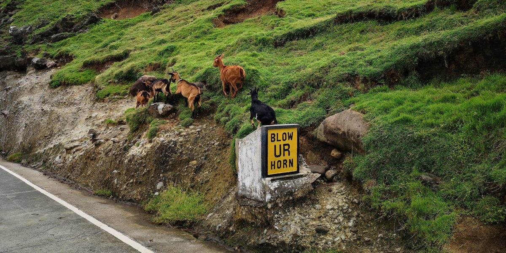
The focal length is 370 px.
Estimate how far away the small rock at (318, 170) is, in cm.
721.5
